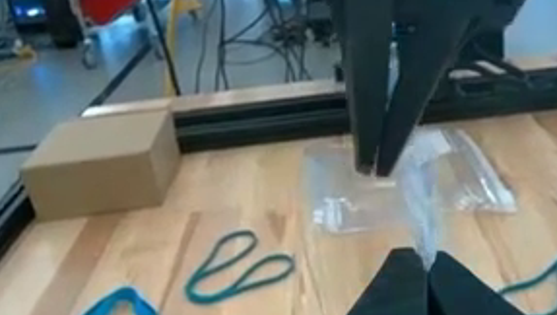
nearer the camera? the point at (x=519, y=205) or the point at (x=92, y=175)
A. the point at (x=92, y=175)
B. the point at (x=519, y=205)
B. the point at (x=519, y=205)
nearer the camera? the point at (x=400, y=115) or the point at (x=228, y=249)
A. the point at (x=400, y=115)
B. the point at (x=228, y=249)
A. the point at (x=400, y=115)
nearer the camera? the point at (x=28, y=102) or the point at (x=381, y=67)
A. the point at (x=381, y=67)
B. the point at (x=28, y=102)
A. the point at (x=381, y=67)
